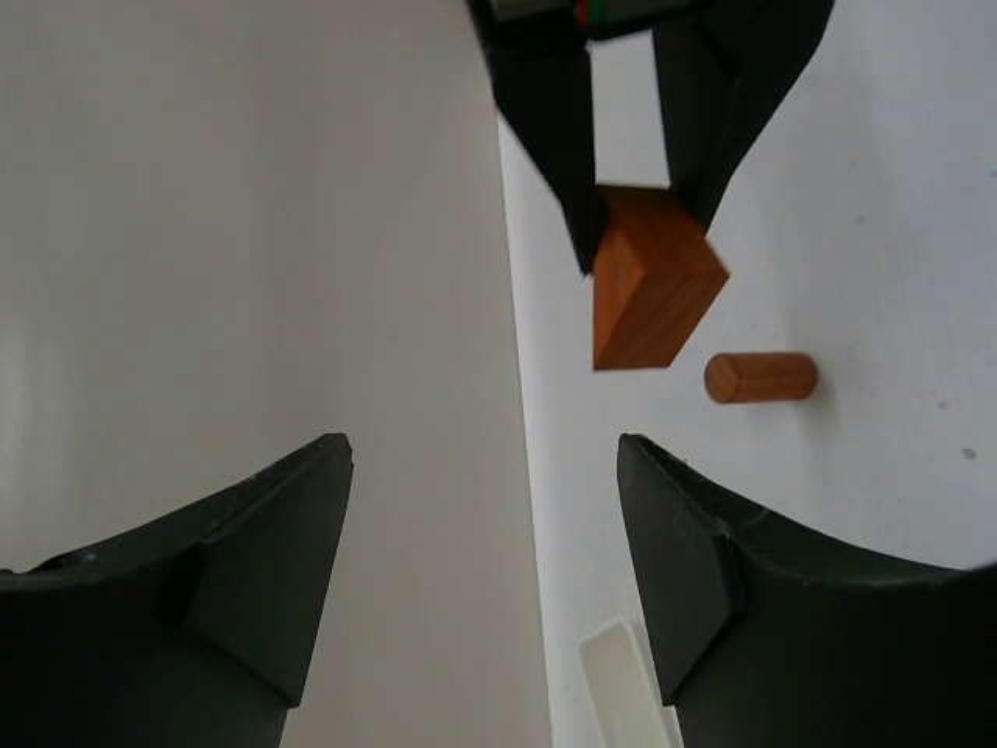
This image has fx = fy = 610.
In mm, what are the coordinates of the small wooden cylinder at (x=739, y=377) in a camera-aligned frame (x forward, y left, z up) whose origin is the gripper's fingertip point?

(178, -133, 19)

